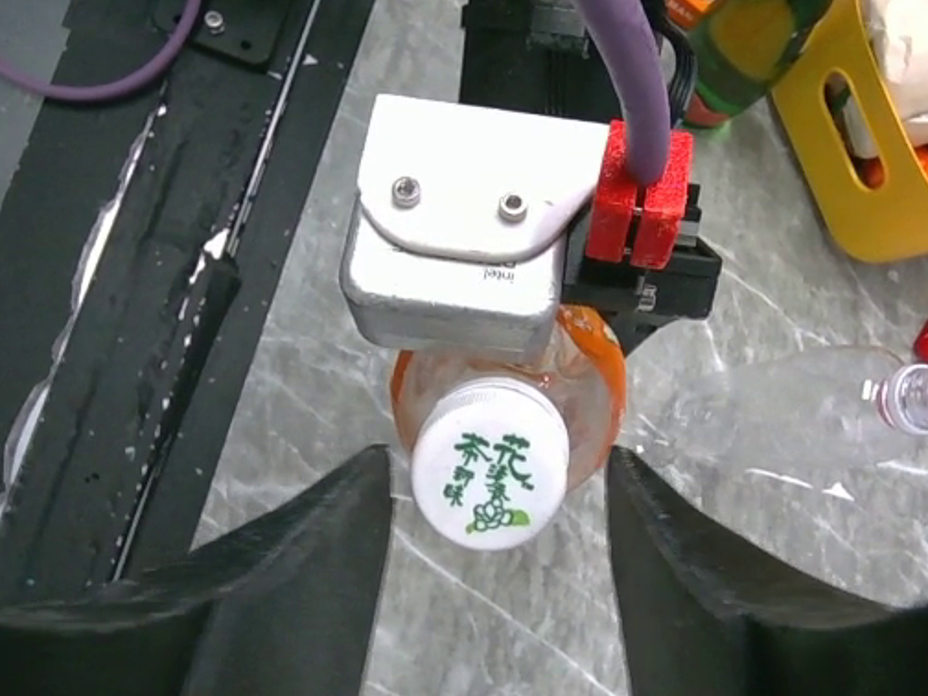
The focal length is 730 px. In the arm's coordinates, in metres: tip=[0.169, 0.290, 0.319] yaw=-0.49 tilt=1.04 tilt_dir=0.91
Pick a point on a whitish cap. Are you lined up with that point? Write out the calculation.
Whitish cap: at (487, 464)
Where the gripper would land if lowered vertically: (495, 464)
Error right in the image: about -0.005 m
Error up in the image: about -0.001 m
Image right, in the arm's axes = (cos(yaw), sin(yaw)) = (cos(-0.49), sin(-0.49)) = (0.882, -0.471)
Image up, in the arm's axes = (-sin(yaw), cos(yaw)) = (0.471, 0.882)
Move = error right * image right + error up * image up = -0.005 * (0.882, -0.471) + (-0.001) * (0.471, 0.882) = (-0.005, 0.001) m
Goal = tip + move = (0.169, 0.290) + (-0.005, 0.001) = (0.164, 0.291) m
Length of the move = sqrt((-0.005)^2 + 0.001^2) = 0.005 m
Lined up (within 0.02 m)? 0.005 < 0.02, so yes
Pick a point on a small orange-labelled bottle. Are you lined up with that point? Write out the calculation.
Small orange-labelled bottle: at (595, 385)
Where the gripper would land if lowered vertically: (495, 464)
Error right in the image: about 0.028 m
Error up in the image: about 0.020 m
Image right, in the arm's axes = (cos(yaw), sin(yaw)) = (cos(-0.49), sin(-0.49)) = (0.882, -0.471)
Image up, in the arm's axes = (-sin(yaw), cos(yaw)) = (0.471, 0.882)
Move = error right * image right + error up * image up = 0.028 * (0.882, -0.471) + 0.020 * (0.471, 0.882) = (0.034, 0.004) m
Goal = tip + move = (0.169, 0.290) + (0.034, 0.004) = (0.203, 0.294) m
Length of the move = sqrt(0.034^2 + 0.004^2) = 0.034 m
Lined up (within 0.02 m)? 0.034 >= 0.02, so no
